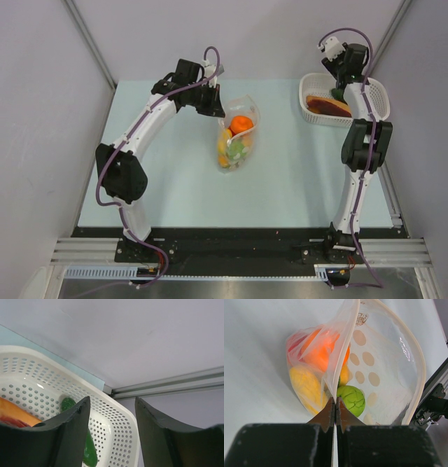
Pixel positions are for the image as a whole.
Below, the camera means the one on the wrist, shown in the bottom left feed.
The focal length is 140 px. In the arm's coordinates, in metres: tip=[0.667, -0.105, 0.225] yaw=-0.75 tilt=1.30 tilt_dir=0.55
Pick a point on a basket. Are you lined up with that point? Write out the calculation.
Basket: at (27, 379)
Spot straight below the gripper: (47, 410)
Offset right in the picture ≈ -0.048 m
Offset up in the picture ≈ 0.058 m
Picture right, in the arm's axes = (cos(yaw), sin(yaw)) = (cos(-0.75), sin(-0.75)) = (0.732, -0.682)
Picture up, in the arm's axes = (-sin(yaw), cos(yaw)) = (0.682, 0.732)
Move = offset right × picture right + offset up × picture up = -0.048 × (0.732, -0.682) + 0.058 × (0.682, 0.732) = (0.004, 0.075) m
Target = tip + move = (0.667, -0.105) + (0.004, 0.075) = (0.671, -0.030) m
Distance to move = √(0.004² + 0.075²) = 0.075 m
Lined up (within 0.02 m)? 0.075 ≥ 0.02, so no
